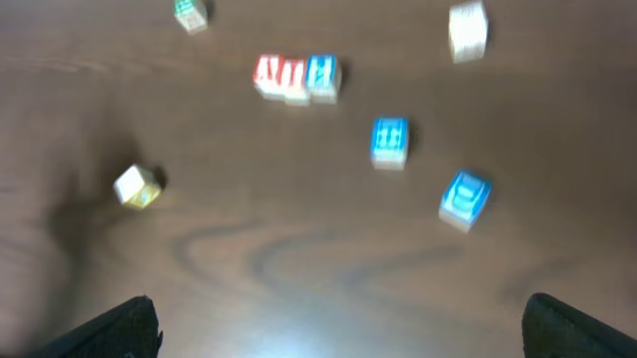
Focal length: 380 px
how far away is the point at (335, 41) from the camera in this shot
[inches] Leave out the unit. 16.9
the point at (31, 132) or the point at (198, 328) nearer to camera point at (198, 328)
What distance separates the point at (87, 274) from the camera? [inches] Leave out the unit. 17.2
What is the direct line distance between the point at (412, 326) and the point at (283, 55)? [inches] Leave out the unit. 12.8
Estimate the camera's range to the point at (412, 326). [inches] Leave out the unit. 12.3
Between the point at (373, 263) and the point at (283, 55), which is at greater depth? point at (283, 55)
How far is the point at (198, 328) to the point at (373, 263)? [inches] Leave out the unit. 7.3
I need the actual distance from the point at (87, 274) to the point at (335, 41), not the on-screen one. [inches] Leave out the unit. 15.3
